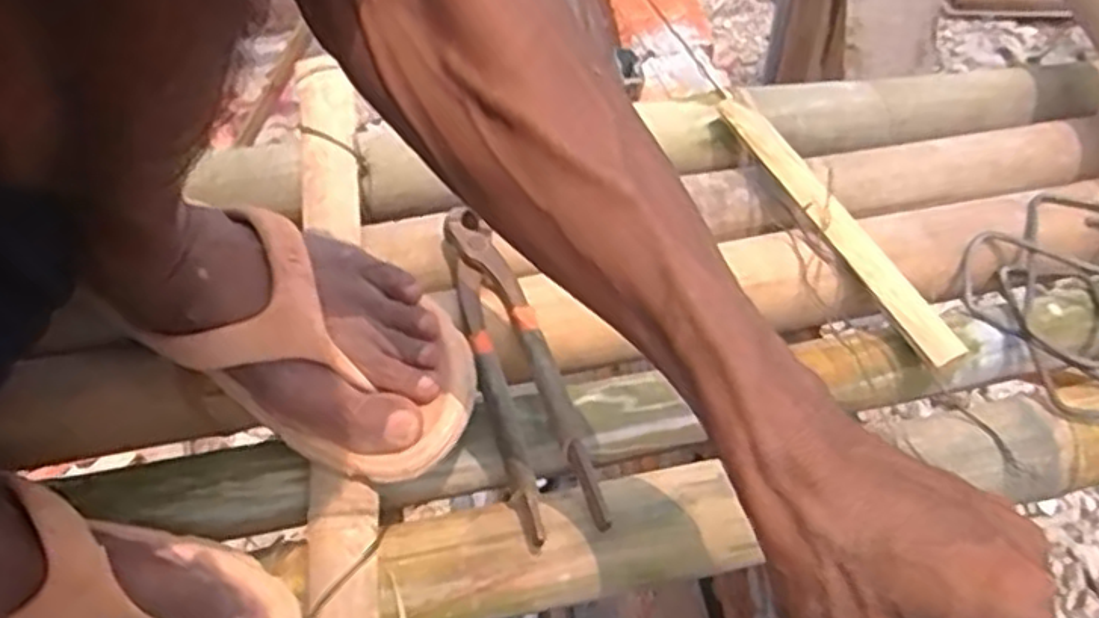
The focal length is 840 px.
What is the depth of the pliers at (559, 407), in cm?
48.8
